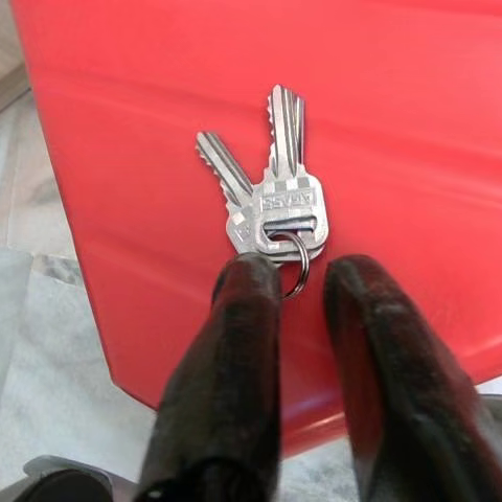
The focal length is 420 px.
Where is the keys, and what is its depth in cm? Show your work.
Location: (273, 200)
Edges: (227, 210), (317, 179)
Apparent size = sqrt((317 - 227)^2 + (210 - 179)^2) = 95 px
Actual size: about 2.6 cm
Distance = focal length * actual size / apparent size = 420 * 2.6 / 95 = 11.5 cm
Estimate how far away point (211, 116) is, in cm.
13.1
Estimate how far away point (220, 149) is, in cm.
12.4
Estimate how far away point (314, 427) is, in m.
0.099
